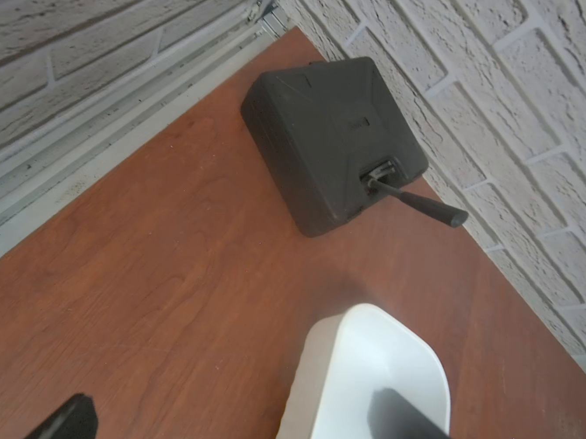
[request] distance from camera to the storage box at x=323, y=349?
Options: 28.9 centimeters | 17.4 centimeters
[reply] 28.9 centimeters
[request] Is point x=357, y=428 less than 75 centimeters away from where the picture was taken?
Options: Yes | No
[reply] Yes
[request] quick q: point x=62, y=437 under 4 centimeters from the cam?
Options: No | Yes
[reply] No
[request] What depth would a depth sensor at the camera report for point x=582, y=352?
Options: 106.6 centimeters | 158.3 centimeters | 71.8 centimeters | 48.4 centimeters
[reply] 71.8 centimeters
